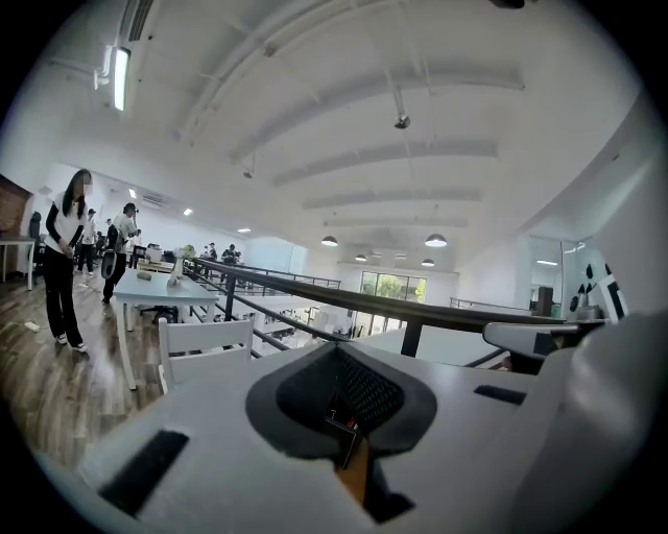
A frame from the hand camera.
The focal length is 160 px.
how far away is the spot at pixel [263, 187] from the spot at pixel [294, 130]
(1) 4.04 m
(2) 0.95 m
(3) 1.96 m
=> 3
Let me know the depth of the spot at pixel [263, 187].
(1) 6.14 m
(2) 3.80 m
=> 2
What is the depth value of the spot at pixel [399, 365]?
(1) 0.02 m
(2) 0.15 m
(3) 0.07 m
(4) 0.03 m
=> 3
For this image, determine the depth of the spot at pixel [411, 214].
(1) 2.88 m
(2) 4.05 m
=> 2
camera to the spot at pixel [365, 161] distance pls
(1) 2.82 m
(2) 6.14 m
=> 1
What's the depth to the spot at pixel [294, 130]?
(1) 7.65 m
(2) 2.27 m
(3) 4.16 m
=> 2
